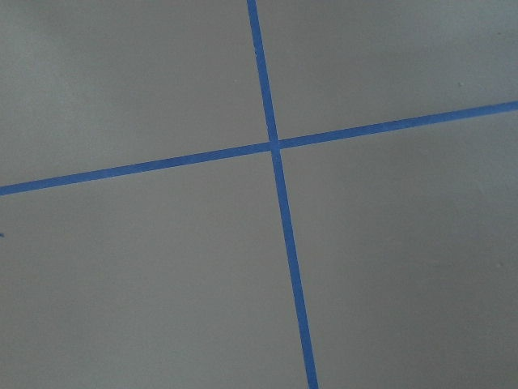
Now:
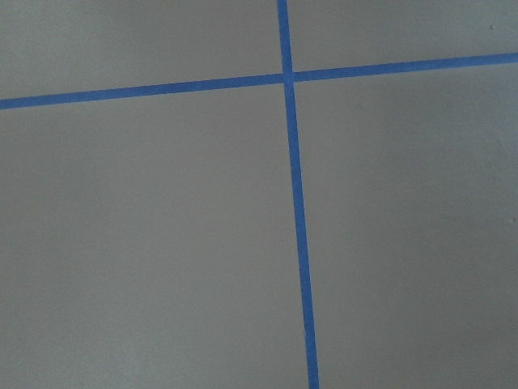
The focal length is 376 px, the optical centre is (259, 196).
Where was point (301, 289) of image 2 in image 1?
[302, 345]
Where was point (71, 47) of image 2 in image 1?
[76, 132]
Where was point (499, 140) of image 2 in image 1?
[478, 188]
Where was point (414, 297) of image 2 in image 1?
[412, 346]
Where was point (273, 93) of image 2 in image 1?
[262, 160]
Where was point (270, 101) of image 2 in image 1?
[259, 168]
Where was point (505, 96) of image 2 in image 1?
[479, 147]
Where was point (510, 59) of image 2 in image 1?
[480, 112]
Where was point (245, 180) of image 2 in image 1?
[241, 243]
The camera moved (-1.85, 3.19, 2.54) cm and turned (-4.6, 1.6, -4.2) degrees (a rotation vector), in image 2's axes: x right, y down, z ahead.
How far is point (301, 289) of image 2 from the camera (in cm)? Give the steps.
Same point in image 1: (302, 345)
Lens distortion: small
Without the rotation = (302, 345) rotated by (4.6, -1.6, 4.2) degrees = (281, 313)
Disparity in y = 313 - 289 = 24 px
Pixels from centre = 313 - 196 = 117 px
Depth = (focal length × move down - pixels from centre × move ahead) / disparity = (376 × 3.19 - 117 × 2.54) / 24 = (1199.44 - 297.18) / 24 = 902.26 / 24 = 37.6 cm
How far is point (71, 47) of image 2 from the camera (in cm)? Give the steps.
Same point in image 1: (76, 132)
Lens distortion: small
Without the rotation = (76, 132) rotated by (4.6, -1.6, 4.2) degrees = (66, 85)
Disparity in y = 85 - 47 = 38 px
Pixels from centre = 85 - 196 = -111 px
Depth = (focal length × move down - pixels from centre × move ahead) / disparity = (376 × 3.19 - (-111) × 2.54) / 38 = (1199.44 - (-281.94)) / 38 = 1481.38 / 38 = 39.0 cm
